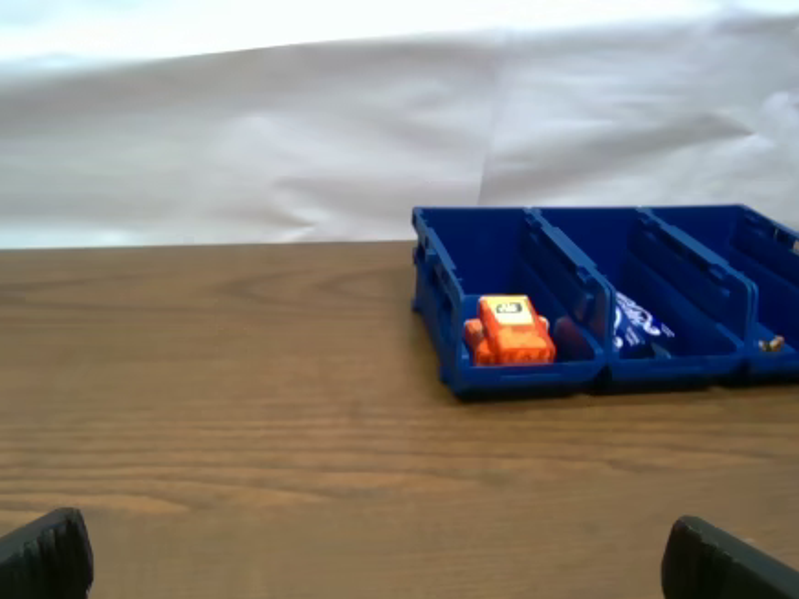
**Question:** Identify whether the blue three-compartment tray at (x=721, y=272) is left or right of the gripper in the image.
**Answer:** It's right for the blue three-compartment tray at (x=721, y=272).

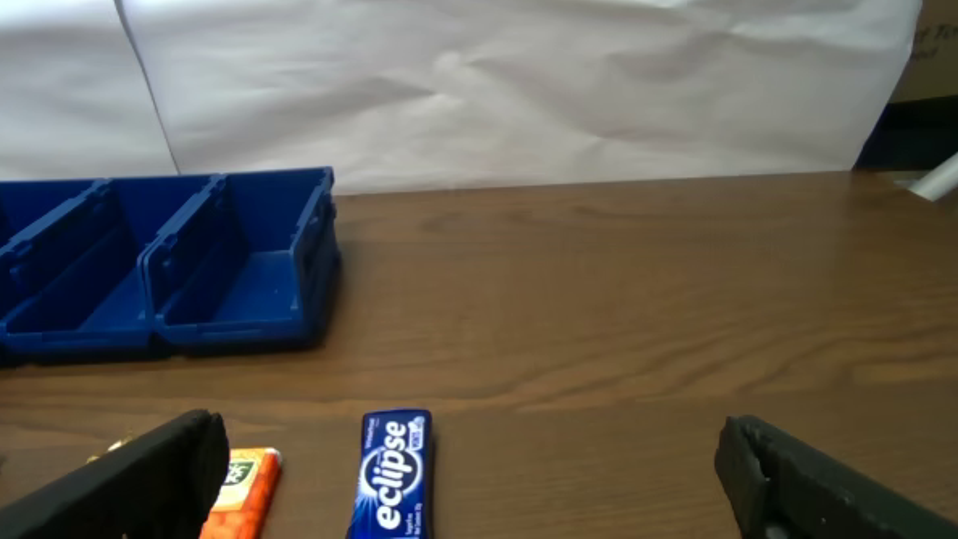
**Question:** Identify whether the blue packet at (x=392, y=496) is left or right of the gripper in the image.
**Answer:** It's left for the blue packet at (x=392, y=496).

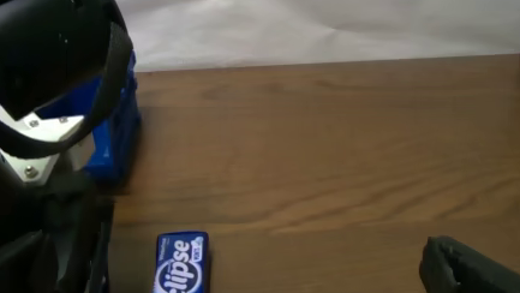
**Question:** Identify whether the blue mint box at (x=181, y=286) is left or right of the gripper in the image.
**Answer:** It's left for the blue mint box at (x=181, y=286).

